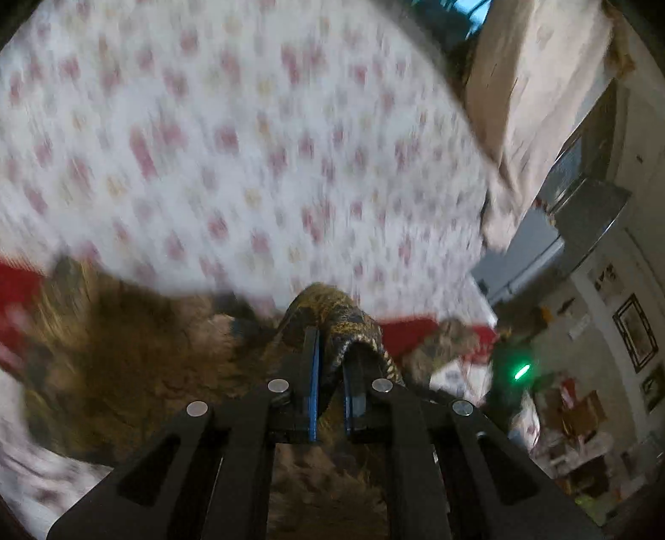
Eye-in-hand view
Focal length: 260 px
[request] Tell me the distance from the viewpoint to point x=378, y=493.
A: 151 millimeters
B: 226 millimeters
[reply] B: 226 millimeters
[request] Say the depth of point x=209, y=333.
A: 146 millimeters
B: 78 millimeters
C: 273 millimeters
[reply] C: 273 millimeters
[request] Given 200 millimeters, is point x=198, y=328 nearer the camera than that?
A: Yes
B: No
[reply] B: No
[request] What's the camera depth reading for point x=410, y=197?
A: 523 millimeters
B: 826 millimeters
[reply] A: 523 millimeters
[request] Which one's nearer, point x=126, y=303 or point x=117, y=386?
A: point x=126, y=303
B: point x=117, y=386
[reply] B: point x=117, y=386
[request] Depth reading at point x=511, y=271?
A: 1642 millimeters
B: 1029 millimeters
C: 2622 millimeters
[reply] B: 1029 millimeters
